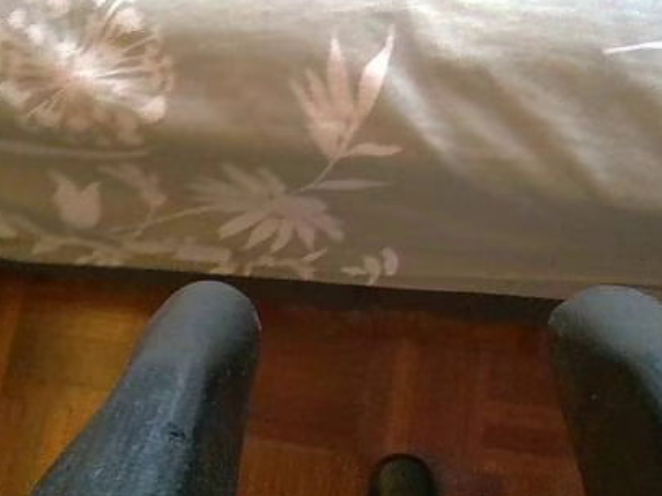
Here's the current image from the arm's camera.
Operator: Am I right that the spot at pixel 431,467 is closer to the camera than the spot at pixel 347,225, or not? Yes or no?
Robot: no
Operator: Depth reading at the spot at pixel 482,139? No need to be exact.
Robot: 307 mm.
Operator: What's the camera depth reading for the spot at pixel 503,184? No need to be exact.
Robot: Maybe 316 mm.
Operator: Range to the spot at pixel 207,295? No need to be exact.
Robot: It's roughly 98 mm from the lens.
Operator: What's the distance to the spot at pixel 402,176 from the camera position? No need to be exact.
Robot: Depth: 324 mm.
